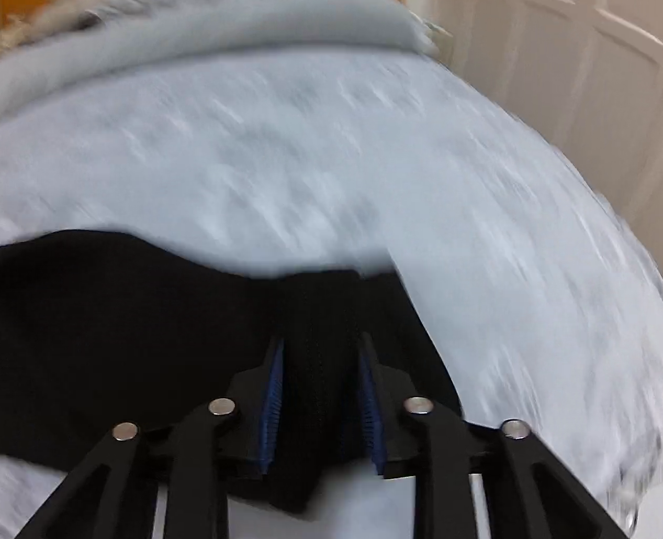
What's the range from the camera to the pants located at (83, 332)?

6.1 inches.

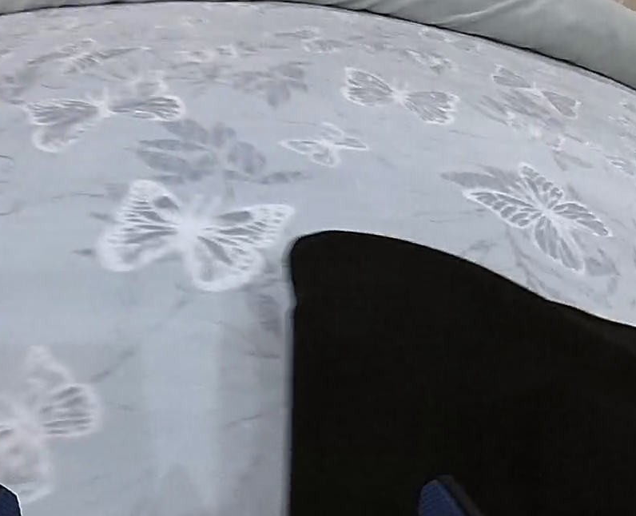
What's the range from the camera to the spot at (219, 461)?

7.3 inches.

